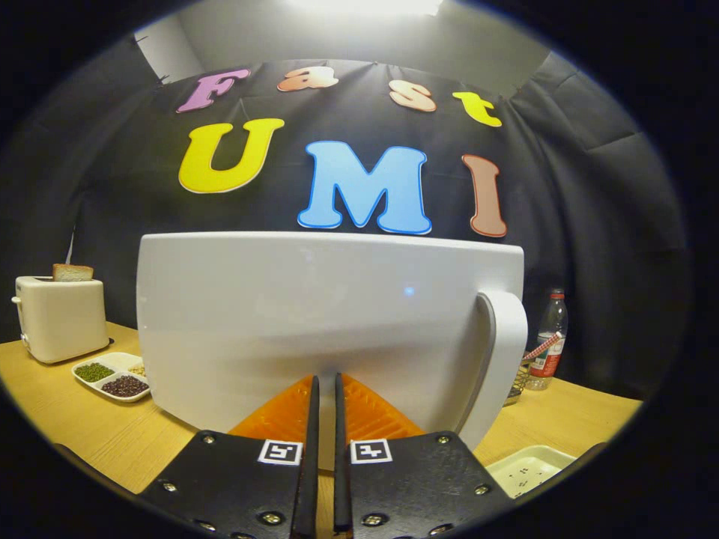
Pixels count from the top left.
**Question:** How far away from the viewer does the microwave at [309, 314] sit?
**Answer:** 15.3 cm from the camera.

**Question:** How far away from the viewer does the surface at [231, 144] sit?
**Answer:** 56.2 cm from the camera.

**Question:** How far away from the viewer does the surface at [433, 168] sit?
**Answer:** 64.0 cm from the camera.

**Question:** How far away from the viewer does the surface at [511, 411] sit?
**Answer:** 25.5 cm from the camera.

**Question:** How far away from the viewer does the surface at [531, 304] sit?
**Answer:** 59.3 cm from the camera.

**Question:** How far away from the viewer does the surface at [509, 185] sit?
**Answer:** 66.2 cm from the camera.

